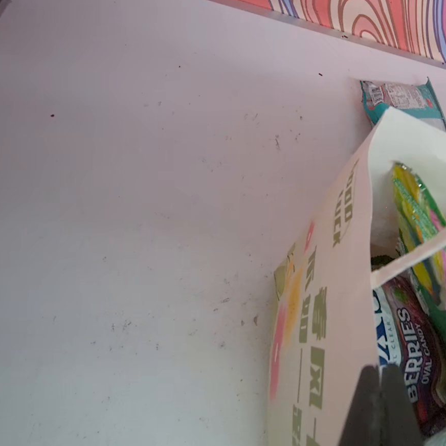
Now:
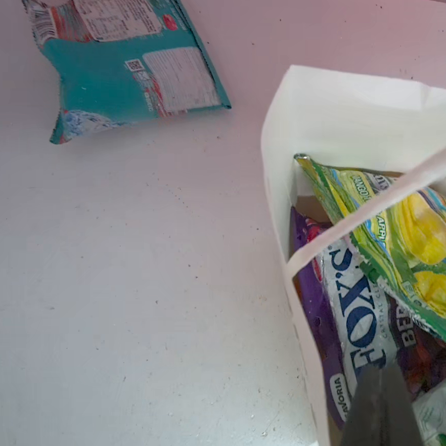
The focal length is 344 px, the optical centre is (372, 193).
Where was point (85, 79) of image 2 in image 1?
hidden
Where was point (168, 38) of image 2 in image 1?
[428, 111]
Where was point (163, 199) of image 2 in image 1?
hidden
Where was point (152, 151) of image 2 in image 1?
hidden
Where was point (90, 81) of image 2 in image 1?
hidden
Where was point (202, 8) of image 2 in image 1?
[438, 98]
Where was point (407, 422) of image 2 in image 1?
on the gripper
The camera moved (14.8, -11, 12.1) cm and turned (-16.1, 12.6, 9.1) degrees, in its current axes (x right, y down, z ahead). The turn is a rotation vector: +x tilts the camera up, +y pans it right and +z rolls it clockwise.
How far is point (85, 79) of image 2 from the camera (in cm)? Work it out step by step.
In image 1: hidden, so can't triangulate
Estimated depth ≈ 28.5 cm
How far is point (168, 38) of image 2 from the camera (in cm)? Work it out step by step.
In image 1: (428, 111)
Lens distortion: small, but non-square pixels can throw off triangulation
Estimated depth ≈ 34.2 cm
